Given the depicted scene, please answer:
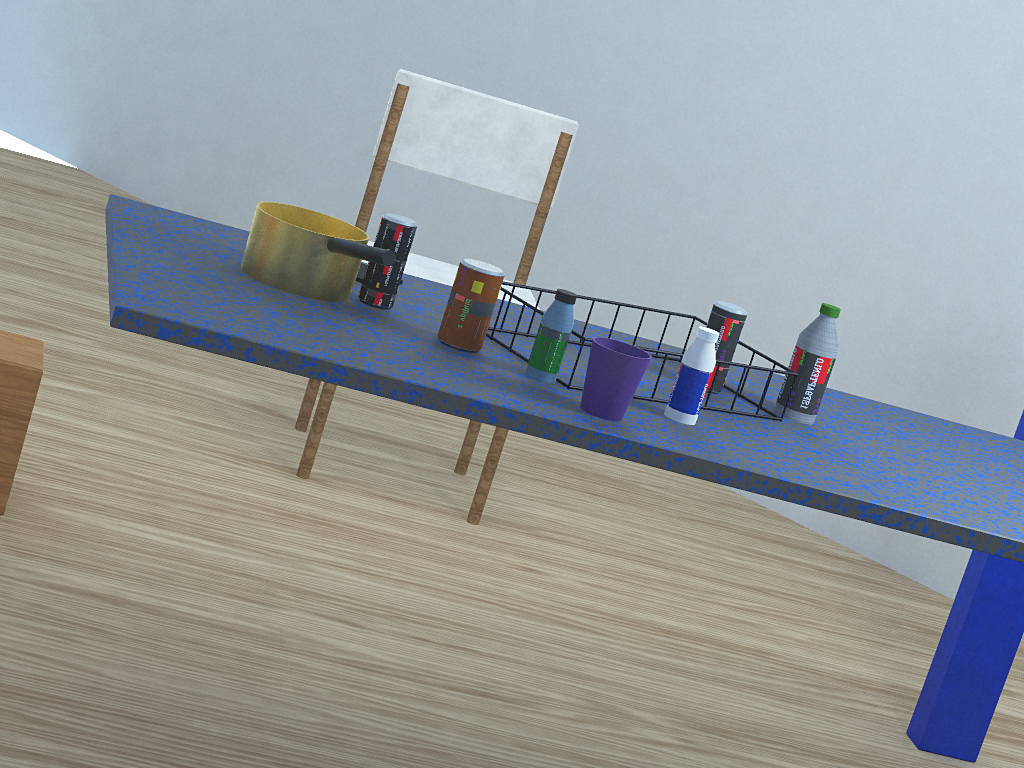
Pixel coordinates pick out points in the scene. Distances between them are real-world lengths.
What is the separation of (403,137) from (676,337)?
1.25m

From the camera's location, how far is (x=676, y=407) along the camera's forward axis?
143.22 inches

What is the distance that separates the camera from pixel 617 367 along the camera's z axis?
3485mm

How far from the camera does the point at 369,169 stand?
732.4cm

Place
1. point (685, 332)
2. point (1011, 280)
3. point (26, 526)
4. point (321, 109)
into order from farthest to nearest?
point (321, 109) → point (685, 332) → point (1011, 280) → point (26, 526)

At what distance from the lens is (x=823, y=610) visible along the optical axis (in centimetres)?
573.3

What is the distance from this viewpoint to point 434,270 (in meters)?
5.67

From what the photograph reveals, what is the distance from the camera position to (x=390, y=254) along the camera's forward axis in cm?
352.6

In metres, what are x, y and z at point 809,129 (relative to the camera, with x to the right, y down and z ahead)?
(0.745, -0.637, 6.443)

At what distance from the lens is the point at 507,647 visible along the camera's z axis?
480.7 cm

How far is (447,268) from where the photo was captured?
574.3 cm

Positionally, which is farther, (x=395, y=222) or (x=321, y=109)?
(x=321, y=109)

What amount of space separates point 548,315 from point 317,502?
5.986ft

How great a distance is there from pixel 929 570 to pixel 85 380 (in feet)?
6.80

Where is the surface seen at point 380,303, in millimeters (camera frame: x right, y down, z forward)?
(-192, -117, 3754)

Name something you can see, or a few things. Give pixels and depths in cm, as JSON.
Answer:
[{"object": "can", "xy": [383, 277], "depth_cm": 374.4}, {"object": "cup", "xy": [612, 377], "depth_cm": 349.0}]

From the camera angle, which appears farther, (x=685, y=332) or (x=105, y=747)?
(x=685, y=332)

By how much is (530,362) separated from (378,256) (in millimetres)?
271
